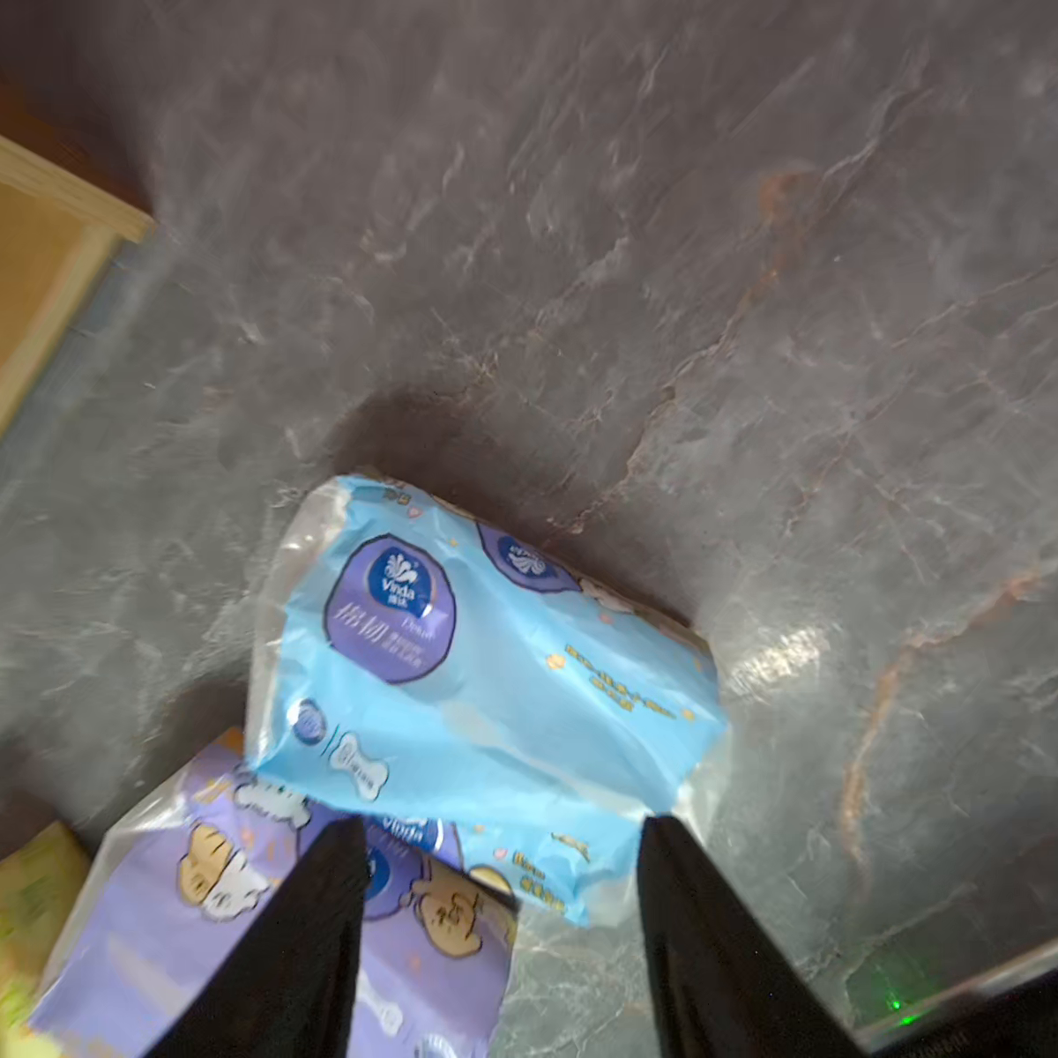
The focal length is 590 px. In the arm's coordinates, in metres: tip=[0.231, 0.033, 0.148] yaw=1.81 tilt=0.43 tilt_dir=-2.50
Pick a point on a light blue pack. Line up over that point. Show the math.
Light blue pack: pixel (472, 692)
Spot straight below the gripper: (549, 675)
Gap right in the image: about -0.023 m
Gap up in the image: about -0.005 m
Image right, in the arm's axes = (cos(yaw), sin(yaw)) = (cos(1.81), sin(1.81)) = (-0.237, 0.972)
Image up, in the arm's axes = (-sin(yaw), cos(yaw)) = (-0.972, -0.237)
Move = gap right * image right + gap up * image up = -0.023 * (-0.237, 0.972) + (-0.005) * (-0.972, -0.237) = (0.010, -0.021) m
Target = tip + move = (0.231, 0.033) + (0.010, -0.021) = (0.241, 0.012) m
Distance to move = sqrt(0.010^2 + (-0.021)^2) = 0.023 m
Already lined up (within 0.02 m)? 0.023 >= 0.02, so no
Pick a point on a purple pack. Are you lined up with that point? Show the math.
Purple pack: pixel (196, 861)
Spot straight below the gripper: (549, 675)
Gap right in the image: about -0.120 m
Gap up in the image: about -0.067 m
Image right, in the arm's axes = (cos(yaw), sin(yaw)) = (cos(1.81), sin(1.81)) = (-0.237, 0.972)
Image up, in the arm's axes = (-sin(yaw), cos(yaw)) = (-0.972, -0.237)
Move = gap right * image right + gap up * image up = -0.120 * (-0.237, 0.972) + (-0.067) * (-0.972, -0.237) = (0.094, -0.101) m
Target = tip + move = (0.231, 0.033) + (0.094, -0.101) = (0.325, -0.068) m
Distance to move = sqrt(0.094^2 + (-0.101)^2) = 0.138 m
Lined up (within 0.02 m)? 0.138 >= 0.02, so no
